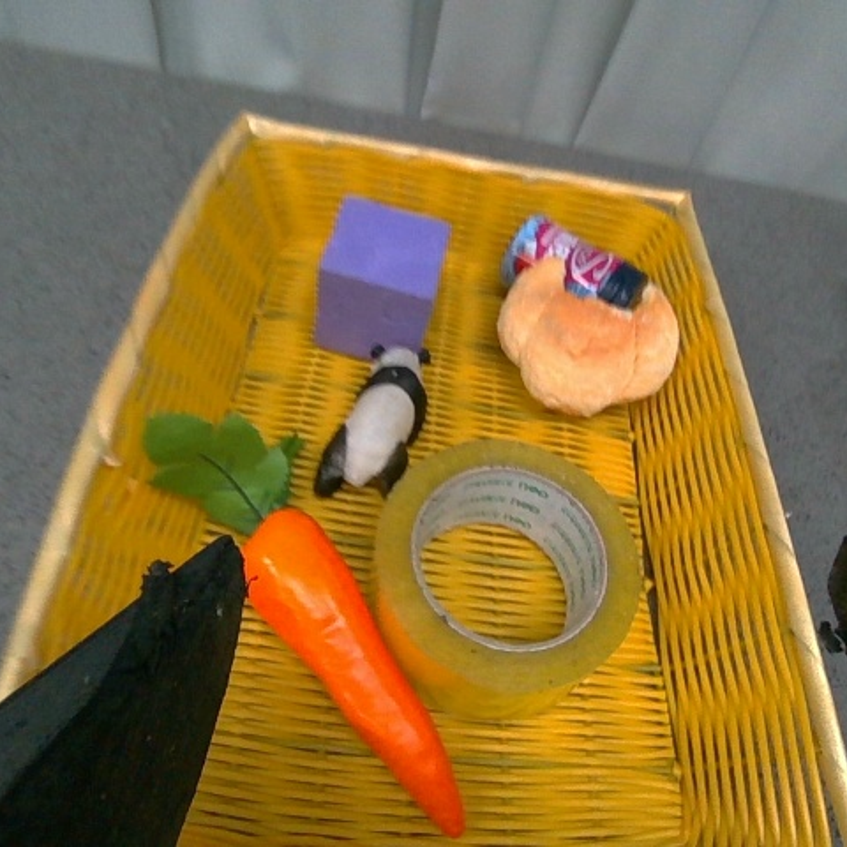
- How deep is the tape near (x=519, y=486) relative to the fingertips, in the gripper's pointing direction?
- around 18.5 cm
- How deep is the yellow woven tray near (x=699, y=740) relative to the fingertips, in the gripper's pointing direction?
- around 11.3 cm
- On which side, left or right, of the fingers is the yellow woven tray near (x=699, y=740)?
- right
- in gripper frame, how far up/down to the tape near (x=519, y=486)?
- 11.3 cm down
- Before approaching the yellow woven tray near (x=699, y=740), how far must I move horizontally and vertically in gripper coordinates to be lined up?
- 8.9 cm right; 19.4 cm down
